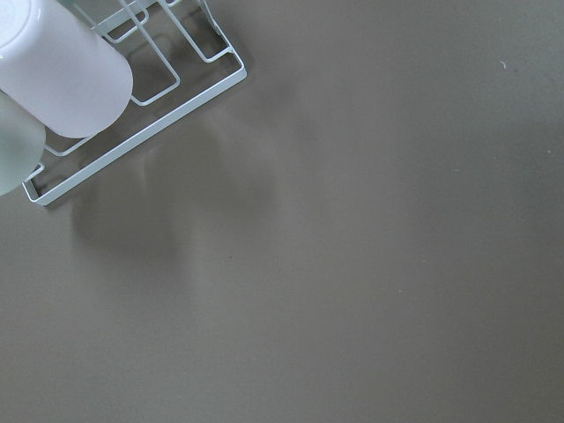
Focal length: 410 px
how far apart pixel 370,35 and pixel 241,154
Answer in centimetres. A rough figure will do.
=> 16 centimetres.
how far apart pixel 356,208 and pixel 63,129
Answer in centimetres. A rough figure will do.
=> 23 centimetres.
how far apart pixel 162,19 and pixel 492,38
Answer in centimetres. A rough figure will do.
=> 31 centimetres.
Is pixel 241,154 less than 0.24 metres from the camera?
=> Nope.
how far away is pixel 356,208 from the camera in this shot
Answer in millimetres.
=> 345 millimetres.
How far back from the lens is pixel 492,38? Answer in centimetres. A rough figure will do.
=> 36 centimetres.
